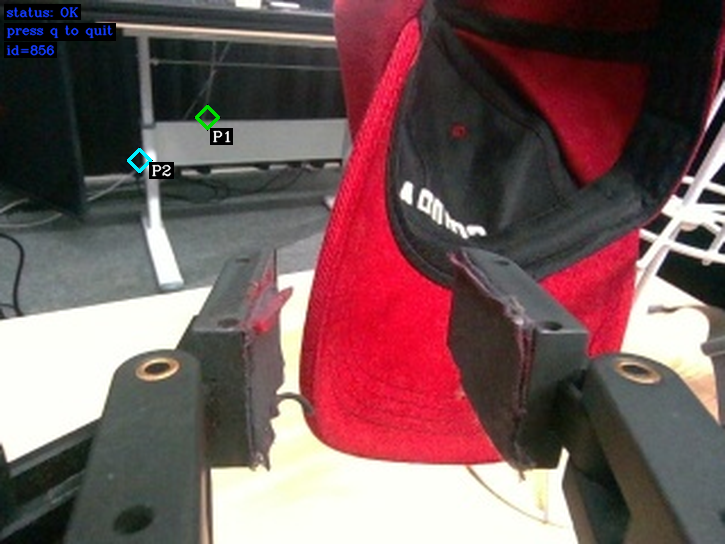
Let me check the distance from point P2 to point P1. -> 0.39 m.
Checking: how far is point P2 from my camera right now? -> 1.94 m.
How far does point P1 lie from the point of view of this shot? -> 1.79 m.
